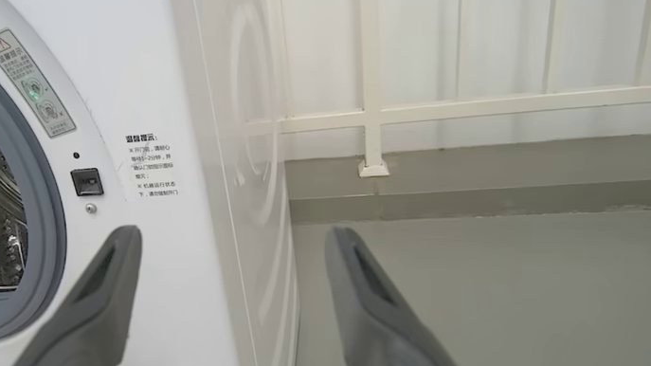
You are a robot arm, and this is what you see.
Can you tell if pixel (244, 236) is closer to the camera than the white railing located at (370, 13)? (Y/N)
Y
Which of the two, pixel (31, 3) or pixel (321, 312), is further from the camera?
pixel (321, 312)
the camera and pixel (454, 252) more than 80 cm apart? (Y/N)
Y
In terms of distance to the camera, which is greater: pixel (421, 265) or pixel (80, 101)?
pixel (421, 265)
